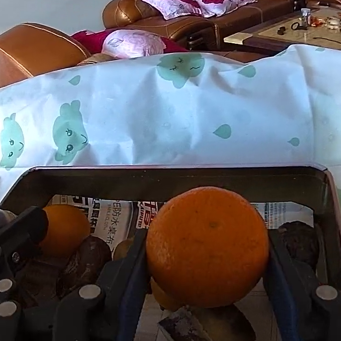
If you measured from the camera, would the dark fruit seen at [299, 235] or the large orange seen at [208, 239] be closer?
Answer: large orange
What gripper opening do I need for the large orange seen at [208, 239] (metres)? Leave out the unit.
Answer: 0.044
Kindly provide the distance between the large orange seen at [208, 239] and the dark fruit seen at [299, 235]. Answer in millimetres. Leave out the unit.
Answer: 61
